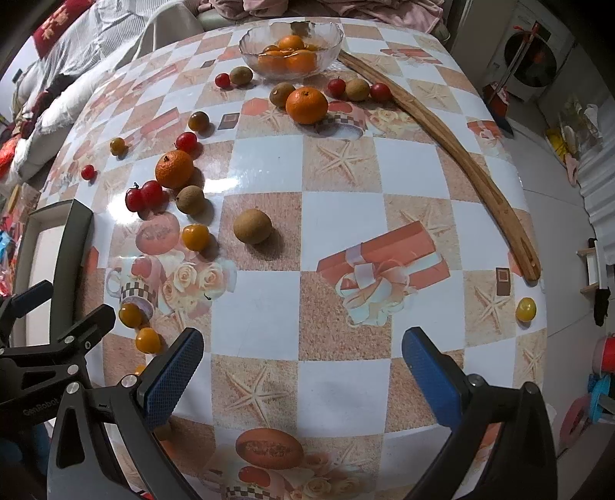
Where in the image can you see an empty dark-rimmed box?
(75,231)

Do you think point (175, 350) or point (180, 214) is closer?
point (175, 350)

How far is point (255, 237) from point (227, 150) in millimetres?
105

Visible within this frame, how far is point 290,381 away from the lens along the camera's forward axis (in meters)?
0.153

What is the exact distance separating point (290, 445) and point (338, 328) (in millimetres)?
101

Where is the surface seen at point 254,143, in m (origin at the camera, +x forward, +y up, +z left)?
(0.199, 0.112, 0.044)

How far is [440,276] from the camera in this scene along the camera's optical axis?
0.162 meters

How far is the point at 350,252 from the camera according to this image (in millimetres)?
171

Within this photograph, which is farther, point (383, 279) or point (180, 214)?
point (180, 214)

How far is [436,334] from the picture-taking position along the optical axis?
0.502ft

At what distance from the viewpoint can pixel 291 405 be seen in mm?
149

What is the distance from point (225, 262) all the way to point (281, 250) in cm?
4.4

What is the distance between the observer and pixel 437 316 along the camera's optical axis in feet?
0.511

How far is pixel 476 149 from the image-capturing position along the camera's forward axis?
0.186 metres

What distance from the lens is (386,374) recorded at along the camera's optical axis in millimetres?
150

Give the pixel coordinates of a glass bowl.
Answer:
(250, 40)

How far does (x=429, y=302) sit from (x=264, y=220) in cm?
13.5

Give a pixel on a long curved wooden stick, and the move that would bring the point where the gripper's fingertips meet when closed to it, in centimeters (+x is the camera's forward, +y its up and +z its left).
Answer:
(461,154), offset (4.3, 14.1, -15.4)

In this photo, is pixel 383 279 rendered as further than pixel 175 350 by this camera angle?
Yes

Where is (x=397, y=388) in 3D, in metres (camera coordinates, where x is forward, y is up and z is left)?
(0.147, -0.092, -0.070)
